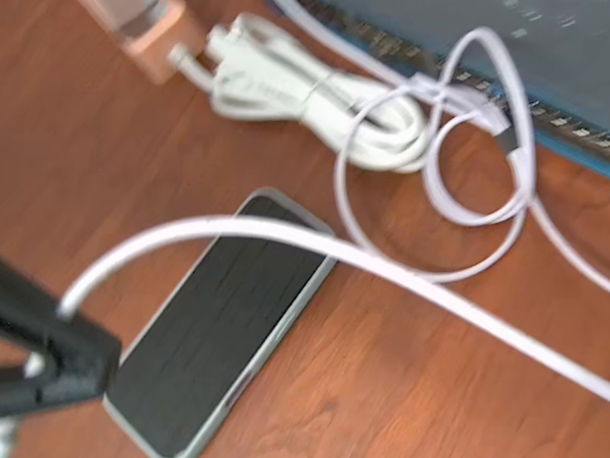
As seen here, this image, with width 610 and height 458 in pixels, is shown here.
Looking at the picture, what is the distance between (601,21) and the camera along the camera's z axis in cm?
29.1

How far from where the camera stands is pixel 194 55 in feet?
1.532

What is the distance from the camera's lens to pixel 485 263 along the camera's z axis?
0.298 m

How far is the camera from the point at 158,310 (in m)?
0.381

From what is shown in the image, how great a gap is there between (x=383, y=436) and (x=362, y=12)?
0.798 feet

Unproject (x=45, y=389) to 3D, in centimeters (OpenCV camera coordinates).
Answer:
(-6.7, 4.1, 17.4)

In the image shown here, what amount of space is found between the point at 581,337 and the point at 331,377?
0.453 feet

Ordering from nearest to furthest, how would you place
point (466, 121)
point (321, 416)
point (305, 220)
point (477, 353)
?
point (477, 353)
point (321, 416)
point (466, 121)
point (305, 220)

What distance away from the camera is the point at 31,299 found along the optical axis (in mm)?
171

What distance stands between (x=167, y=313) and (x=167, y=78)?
186 millimetres

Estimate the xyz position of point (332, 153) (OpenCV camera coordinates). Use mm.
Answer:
(21, -47, 380)

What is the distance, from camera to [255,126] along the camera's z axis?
416 millimetres

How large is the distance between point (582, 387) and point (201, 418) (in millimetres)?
204

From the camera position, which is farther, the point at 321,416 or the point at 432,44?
the point at 432,44

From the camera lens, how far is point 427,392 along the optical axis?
0.946 ft

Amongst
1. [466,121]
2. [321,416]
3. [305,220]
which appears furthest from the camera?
[305,220]

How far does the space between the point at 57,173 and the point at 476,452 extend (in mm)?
356

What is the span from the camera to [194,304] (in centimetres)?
35.8

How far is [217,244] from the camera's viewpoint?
0.371m

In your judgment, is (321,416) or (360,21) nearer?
(321,416)

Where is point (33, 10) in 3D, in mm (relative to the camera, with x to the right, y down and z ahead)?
(-224, -177, 573)

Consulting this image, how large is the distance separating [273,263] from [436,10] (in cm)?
17.5

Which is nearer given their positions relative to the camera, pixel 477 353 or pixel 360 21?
pixel 477 353
